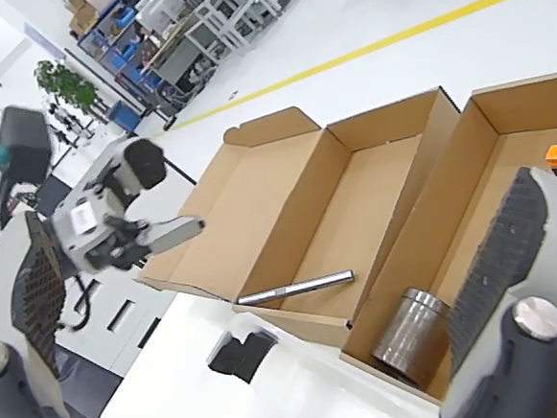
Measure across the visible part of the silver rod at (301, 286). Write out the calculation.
Real size ~ 15.7 cm
Edges: (236, 303), (354, 274)
Size in pixels = sqrt((354 - 236)**2 + (303 - 274)**2) = 122 px
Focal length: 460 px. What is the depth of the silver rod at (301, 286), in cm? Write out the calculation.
Depth = focal length * real size / size in pixels = 460 * 15.7 / 122 = 59.2 cm
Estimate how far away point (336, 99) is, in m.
2.695
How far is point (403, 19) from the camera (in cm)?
272.1
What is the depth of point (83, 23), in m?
5.998
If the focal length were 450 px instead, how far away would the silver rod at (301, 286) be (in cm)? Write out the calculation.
Depth = focal length * real size / size in pixels = 450 * 15.7 / 122 = 57.9 cm
